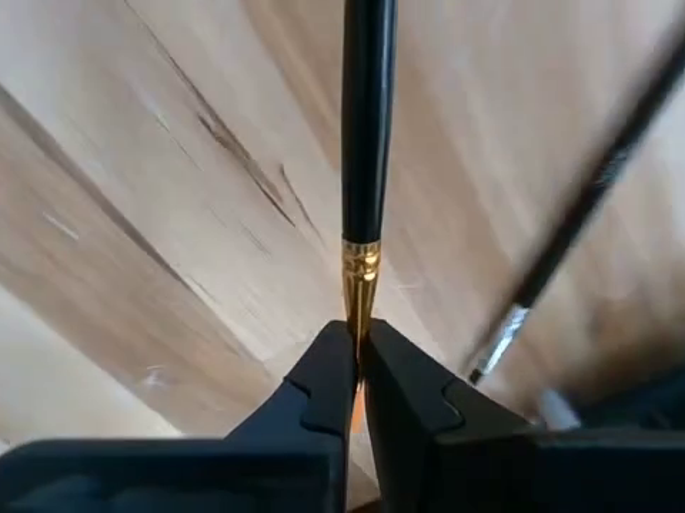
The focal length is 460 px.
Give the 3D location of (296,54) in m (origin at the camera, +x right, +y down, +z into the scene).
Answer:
(-0.011, -0.049, 0.112)

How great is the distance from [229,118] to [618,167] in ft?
0.387

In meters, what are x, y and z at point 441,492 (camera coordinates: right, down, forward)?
(0.012, 0.028, 0.055)

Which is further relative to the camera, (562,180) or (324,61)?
(562,180)

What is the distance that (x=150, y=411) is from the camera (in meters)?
0.165

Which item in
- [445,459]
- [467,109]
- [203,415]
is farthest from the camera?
[203,415]

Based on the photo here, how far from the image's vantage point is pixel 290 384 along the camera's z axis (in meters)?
0.071

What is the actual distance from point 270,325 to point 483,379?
0.299 feet

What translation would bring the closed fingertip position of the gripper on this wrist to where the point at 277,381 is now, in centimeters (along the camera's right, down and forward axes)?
(-2.8, 2.7, 5.9)

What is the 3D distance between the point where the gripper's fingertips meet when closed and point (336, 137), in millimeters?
53

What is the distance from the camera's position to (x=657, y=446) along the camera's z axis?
0.118 feet

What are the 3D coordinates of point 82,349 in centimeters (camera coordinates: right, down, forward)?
(-8.5, 3.1, 14.5)

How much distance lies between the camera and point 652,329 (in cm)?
19.0

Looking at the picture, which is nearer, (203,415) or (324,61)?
(324,61)

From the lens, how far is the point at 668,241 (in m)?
0.166

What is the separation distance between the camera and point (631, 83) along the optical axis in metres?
0.132

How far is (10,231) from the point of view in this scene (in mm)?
121

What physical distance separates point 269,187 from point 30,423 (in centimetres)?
12.5

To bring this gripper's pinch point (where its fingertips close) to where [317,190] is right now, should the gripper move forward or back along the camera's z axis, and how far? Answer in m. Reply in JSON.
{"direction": "forward", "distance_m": 0.022}

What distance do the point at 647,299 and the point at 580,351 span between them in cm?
3.1

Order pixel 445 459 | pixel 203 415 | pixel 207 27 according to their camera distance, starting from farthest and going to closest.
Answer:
1. pixel 203 415
2. pixel 207 27
3. pixel 445 459

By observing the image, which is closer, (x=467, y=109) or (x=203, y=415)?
(x=467, y=109)

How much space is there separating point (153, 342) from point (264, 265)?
0.154 feet

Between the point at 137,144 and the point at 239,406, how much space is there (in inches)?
4.07

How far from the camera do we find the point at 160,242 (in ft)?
0.430

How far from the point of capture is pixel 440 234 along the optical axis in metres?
0.147

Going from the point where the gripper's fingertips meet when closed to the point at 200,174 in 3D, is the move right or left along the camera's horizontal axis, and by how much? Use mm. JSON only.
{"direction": "left", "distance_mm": 43}
